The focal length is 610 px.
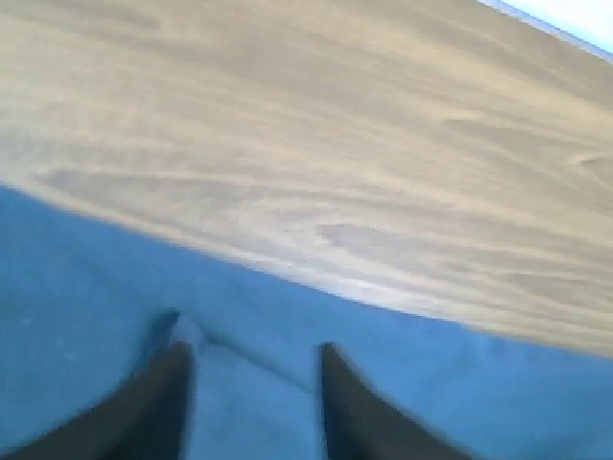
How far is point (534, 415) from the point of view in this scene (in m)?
0.33

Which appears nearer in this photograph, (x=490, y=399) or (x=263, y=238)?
(x=263, y=238)

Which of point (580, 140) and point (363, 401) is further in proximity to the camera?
point (580, 140)

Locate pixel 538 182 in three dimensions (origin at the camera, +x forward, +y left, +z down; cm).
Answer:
(34.8, -12.9, -2.6)

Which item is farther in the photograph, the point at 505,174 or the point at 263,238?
the point at 505,174

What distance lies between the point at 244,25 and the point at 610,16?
240 millimetres

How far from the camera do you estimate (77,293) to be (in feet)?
0.77

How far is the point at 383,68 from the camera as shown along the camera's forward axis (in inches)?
12.12

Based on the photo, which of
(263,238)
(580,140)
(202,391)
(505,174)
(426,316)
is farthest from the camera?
(580,140)

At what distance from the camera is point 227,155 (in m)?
0.27

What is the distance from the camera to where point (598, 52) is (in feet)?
1.24

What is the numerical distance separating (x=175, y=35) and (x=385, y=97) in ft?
0.34

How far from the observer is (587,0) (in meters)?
0.38

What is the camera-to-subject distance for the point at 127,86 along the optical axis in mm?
250

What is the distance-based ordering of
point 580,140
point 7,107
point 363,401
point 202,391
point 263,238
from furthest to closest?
point 580,140, point 263,238, point 202,391, point 7,107, point 363,401

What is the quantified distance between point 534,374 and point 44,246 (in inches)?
10.17

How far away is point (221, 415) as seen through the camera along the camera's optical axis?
0.25 meters

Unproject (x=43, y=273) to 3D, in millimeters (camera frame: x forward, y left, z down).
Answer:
(228, 101, 16)

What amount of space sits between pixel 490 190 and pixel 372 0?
0.11 meters

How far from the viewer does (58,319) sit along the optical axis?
22.9 cm

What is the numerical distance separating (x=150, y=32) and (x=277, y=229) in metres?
0.10

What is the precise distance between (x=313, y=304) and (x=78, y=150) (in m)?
0.12

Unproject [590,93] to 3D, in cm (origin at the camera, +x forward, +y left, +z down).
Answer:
(37.2, -16.6, -8.0)
